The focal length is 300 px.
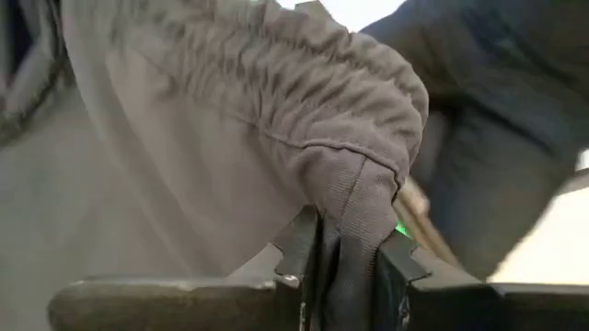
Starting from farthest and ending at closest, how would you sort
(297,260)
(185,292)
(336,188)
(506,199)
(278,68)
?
1. (506,199)
2. (278,68)
3. (336,188)
4. (297,260)
5. (185,292)

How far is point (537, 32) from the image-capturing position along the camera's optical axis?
20.50 inches

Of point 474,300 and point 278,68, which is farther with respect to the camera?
point 278,68

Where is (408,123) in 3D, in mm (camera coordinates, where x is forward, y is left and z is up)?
(108, -40, 16)

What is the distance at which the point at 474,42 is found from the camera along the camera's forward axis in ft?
1.894

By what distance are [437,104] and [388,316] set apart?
648 millimetres

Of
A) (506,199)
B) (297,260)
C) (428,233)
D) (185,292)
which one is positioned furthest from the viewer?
(506,199)

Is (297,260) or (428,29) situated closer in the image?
(297,260)

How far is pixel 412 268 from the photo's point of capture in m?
0.061

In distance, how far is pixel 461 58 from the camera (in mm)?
584

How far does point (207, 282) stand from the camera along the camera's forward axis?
0.117 feet

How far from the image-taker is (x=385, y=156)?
0.096 metres

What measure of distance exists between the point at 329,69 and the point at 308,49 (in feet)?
0.046

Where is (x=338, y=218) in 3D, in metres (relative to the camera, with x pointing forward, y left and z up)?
(0.088, -0.012, -0.015)

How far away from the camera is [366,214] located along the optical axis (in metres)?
0.083

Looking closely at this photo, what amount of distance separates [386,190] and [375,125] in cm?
2.6

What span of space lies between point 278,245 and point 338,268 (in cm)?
2.3

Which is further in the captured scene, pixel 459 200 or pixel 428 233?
pixel 459 200

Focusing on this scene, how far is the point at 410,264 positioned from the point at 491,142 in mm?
552

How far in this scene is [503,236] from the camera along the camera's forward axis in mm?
461

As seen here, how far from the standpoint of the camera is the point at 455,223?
1.540 feet

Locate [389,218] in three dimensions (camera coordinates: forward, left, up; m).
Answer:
(0.084, -0.026, -0.014)

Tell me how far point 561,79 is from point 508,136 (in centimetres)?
14.8
